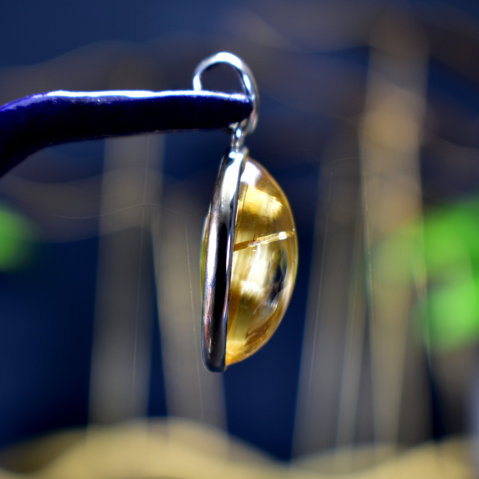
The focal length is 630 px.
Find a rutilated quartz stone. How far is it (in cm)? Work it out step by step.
Location: (258, 262)
Opposite edges: (250, 354), (265, 170)
Size in pixels = √((265 − 250)² + (354 − 170)²) = 185 px
Physical size ≈ 1.8 cm
Depth = focal length × physical size / size in pixels = 630 × 1.8 / 185 = 6.1 cm
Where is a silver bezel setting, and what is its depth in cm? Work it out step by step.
Location: (224, 219)
Opposite edges: (212, 370), (236, 56)
Size in pixels = √((236 − 212)² + (370 − 56)²) = 315 px
Physical size ≈ 2.7 cm
Depth = focal length × physical size / size in pixels = 630 × 2.7 / 315 = 5.4 cm
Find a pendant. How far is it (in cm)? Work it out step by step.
Location: (243, 246)
Opposite edges: (241, 359), (243, 62)
Size in pixels = √((243 − 241)² + (359 − 62)²) = 297 px
Physical size ≈ 2.8 cm
Depth = focal length × physical size / size in pixels = 630 × 2.8 / 297 = 5.9 cm
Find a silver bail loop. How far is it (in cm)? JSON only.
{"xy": [246, 88], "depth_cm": 5.9}
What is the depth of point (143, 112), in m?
0.049
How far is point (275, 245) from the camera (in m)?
0.060
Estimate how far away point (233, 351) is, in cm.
6.1
